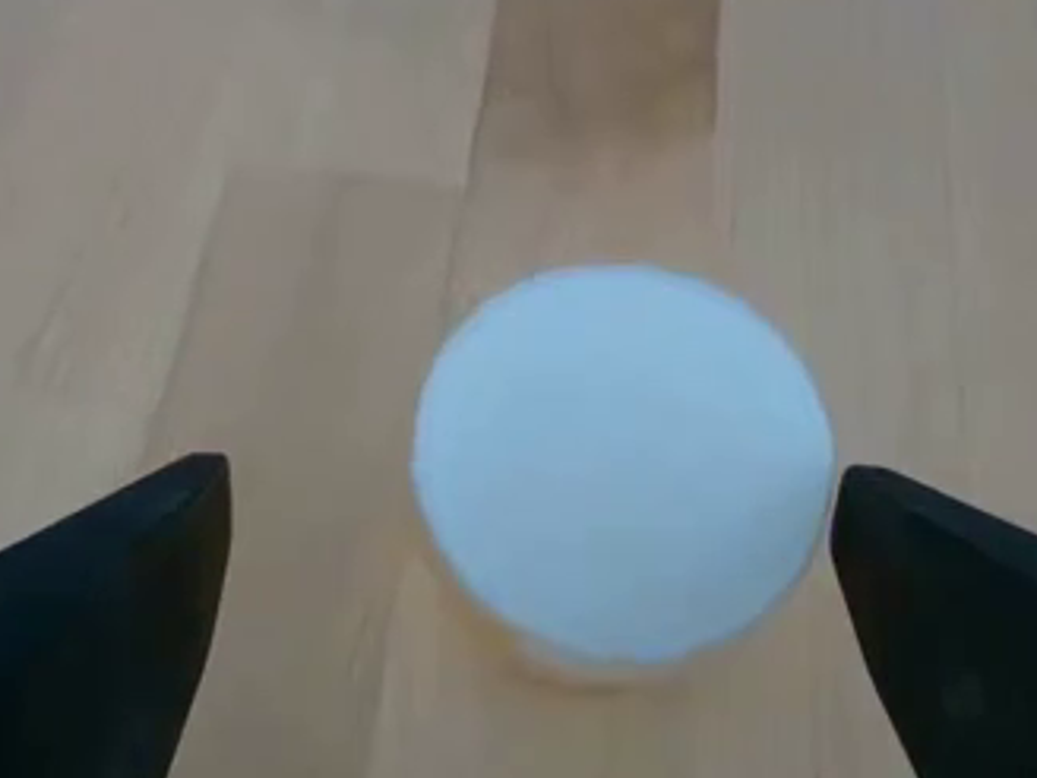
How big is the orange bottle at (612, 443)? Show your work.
True span ≈ 4.5 cm
Edge pixels: (517, 285), (730, 640)
Apparent span = sqrt((730 - 517)^2 + (640 - 285)^2) = 414 px
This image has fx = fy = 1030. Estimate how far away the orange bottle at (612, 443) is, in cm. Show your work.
Depth = focal length * true span / apparent span = 1030 * 4.5 / 414 = 11.2 cm
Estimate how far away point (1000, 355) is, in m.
0.184
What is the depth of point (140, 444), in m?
0.180
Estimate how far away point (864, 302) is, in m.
0.189
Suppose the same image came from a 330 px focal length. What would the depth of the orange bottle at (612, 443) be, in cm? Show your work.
Depth = focal length * true span / apparent span = 330 * 4.5 / 414 = 3.6 cm
